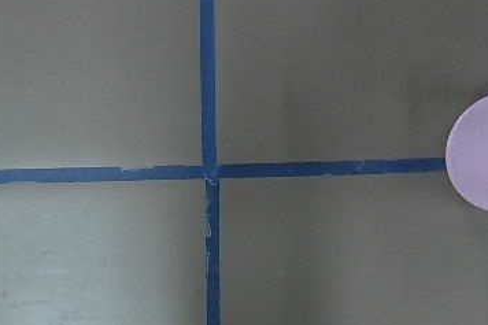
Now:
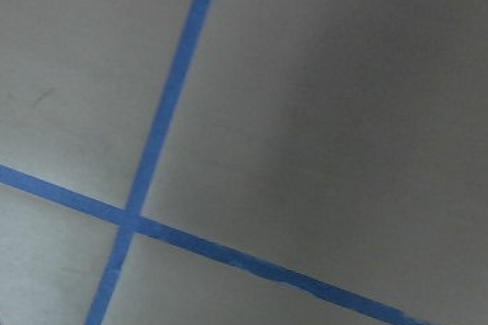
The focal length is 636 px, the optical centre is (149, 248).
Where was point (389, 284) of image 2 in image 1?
[99, 150]
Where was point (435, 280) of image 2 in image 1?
[134, 133]
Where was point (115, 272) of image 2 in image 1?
out of view
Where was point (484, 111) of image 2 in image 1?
out of view
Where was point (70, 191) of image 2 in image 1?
out of view
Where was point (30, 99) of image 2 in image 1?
out of view
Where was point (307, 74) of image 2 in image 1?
out of view
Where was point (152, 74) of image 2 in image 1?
out of view
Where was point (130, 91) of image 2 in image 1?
out of view
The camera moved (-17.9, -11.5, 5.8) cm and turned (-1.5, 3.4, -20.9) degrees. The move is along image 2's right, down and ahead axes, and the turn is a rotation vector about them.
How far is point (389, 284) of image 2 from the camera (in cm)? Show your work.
Match in image 1: (99, 150)
Lens distortion: small
Without the rotation = (99, 150) rotated by (1.5, -3.4, 20.9) degrees = (103, 114)
Parallax in x = 103 - 389 = -286 px
Pixels from centre = 103 - 149 = -46 px
Depth = (focal length * move right - pixels from centre * move ahead) / parallax = (636 * (-17.9) - (-46) * 5.8) / (-286) = (-11384.4 - (-266.8)) / (-286) = -11117.6 / (-286) = 38.9 cm
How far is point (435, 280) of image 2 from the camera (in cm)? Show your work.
Match in image 1: (134, 133)
Lens distortion: small
Without the rotation = (134, 133) rotated by (1.5, -3.4, 20.9) degrees = (142, 111)
Parallax in x = 142 - 435 = -293 px
Pixels from centre = 142 - 149 = -7 px
Depth = (focal length * move right - pixels from centre * move ahead) / parallax = (636 * (-17.9) - (-7) * 5.8) / (-293) = (-11384.4 - (-40.6)) / (-293) = -11343.8 / (-293) = 38.7 cm
